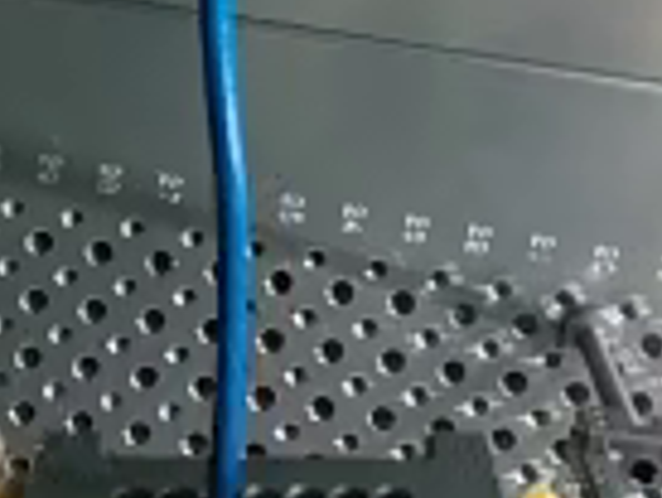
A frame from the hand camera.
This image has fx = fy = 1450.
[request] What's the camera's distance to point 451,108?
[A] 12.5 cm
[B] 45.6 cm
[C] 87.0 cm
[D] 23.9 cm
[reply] [B]
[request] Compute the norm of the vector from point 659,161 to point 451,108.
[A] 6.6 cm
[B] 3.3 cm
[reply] [A]
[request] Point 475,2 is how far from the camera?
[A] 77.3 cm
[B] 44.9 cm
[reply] [B]
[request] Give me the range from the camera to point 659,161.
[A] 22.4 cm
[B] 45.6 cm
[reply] [B]
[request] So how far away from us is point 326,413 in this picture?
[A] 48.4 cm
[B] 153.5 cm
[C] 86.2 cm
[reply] [A]
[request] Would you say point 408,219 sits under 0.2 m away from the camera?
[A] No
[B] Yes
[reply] [A]
